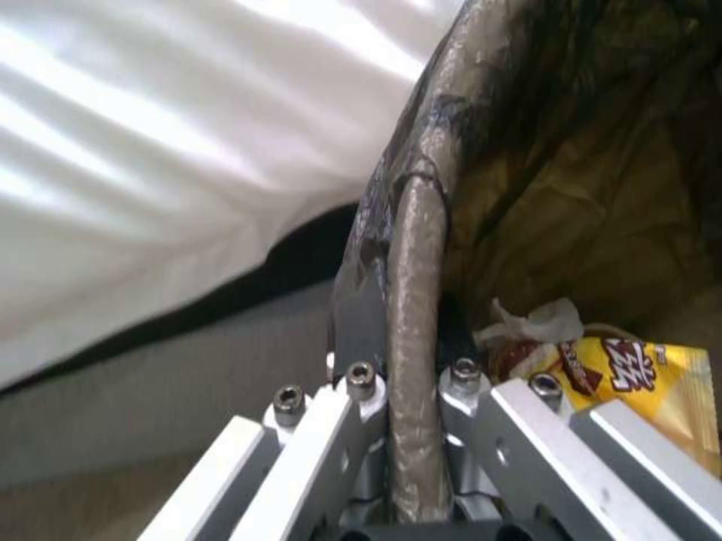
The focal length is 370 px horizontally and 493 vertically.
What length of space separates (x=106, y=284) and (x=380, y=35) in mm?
301

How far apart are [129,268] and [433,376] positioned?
33.2 centimetres

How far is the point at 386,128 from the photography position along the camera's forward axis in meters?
0.352

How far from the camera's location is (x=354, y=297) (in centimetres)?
12.4

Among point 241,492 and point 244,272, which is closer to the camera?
point 241,492

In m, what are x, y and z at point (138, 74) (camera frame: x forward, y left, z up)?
(0.274, 0.167, 0.113)

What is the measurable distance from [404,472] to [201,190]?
0.293 metres

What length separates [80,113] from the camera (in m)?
0.270

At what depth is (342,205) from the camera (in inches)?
15.87

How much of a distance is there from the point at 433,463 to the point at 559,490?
0.030m

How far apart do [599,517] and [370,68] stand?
0.316 metres

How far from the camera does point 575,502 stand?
66 millimetres

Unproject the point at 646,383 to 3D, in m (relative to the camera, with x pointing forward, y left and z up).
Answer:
(0.163, -0.129, -0.037)

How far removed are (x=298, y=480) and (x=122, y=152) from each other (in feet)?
0.971

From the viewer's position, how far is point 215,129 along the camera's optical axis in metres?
0.307

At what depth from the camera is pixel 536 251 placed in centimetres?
20.1

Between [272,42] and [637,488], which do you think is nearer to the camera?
[637,488]

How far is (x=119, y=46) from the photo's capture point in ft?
0.867

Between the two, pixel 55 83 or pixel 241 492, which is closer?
pixel 241 492

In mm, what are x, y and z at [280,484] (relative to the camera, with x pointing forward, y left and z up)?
(74, 16, -32)

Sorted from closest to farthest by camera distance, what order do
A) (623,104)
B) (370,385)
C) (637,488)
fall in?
1. (637,488)
2. (370,385)
3. (623,104)

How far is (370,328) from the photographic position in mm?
114

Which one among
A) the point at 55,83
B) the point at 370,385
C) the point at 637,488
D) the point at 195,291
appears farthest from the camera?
the point at 195,291
